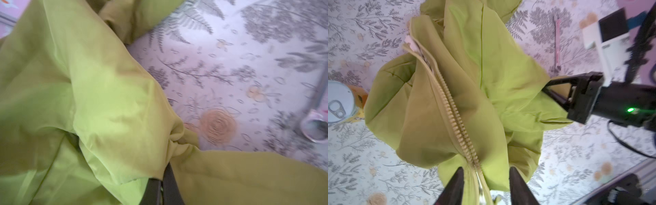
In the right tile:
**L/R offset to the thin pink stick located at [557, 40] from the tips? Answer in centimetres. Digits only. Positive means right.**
+22.3

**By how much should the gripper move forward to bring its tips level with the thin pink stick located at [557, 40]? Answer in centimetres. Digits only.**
33.6

